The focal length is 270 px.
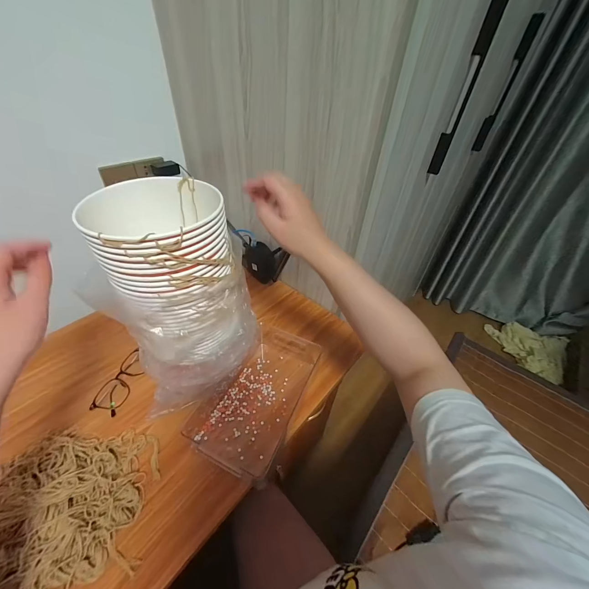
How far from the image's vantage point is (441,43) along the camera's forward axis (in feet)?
1.562

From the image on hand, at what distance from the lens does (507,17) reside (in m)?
0.717

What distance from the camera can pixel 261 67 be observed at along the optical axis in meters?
0.513

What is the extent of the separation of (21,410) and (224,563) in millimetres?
505

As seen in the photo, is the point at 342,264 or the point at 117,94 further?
the point at 117,94

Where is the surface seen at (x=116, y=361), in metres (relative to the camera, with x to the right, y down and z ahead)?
(-0.376, 0.142, 0.569)

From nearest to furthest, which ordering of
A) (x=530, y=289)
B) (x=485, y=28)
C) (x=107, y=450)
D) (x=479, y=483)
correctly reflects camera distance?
(x=479, y=483) < (x=107, y=450) < (x=485, y=28) < (x=530, y=289)

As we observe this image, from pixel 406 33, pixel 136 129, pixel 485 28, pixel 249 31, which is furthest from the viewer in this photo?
pixel 136 129

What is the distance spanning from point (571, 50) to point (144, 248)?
1.605m

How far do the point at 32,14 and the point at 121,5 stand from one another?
0.160m

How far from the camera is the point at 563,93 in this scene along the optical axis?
1015mm

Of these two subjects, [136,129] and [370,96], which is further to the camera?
[136,129]

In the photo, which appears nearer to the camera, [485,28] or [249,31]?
[249,31]

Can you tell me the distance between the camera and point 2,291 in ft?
0.845

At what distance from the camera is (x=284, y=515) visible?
0.615 meters

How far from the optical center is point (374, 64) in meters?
0.391

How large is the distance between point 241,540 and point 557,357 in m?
1.588

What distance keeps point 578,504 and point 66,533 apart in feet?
1.840

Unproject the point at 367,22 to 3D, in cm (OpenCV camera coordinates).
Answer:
(10.1, -37.6, 37.3)

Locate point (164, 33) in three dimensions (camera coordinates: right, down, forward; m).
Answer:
(-0.297, -0.597, 0.618)

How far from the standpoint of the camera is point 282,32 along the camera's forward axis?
0.453 meters

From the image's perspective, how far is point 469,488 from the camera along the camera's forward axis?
25.2cm

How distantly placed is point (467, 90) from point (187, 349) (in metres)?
0.828
